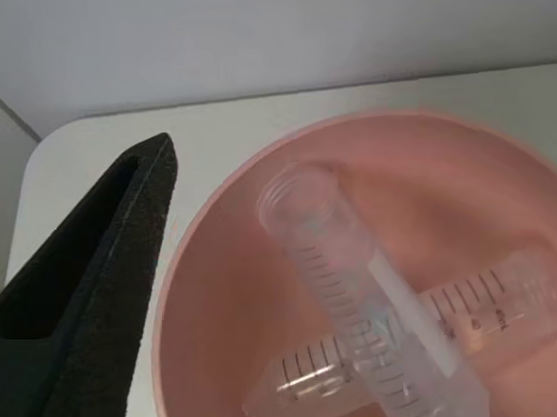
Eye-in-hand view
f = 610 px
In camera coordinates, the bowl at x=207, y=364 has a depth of 213 mm.
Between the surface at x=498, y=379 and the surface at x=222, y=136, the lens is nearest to the surface at x=498, y=379.
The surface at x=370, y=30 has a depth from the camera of 269 mm.
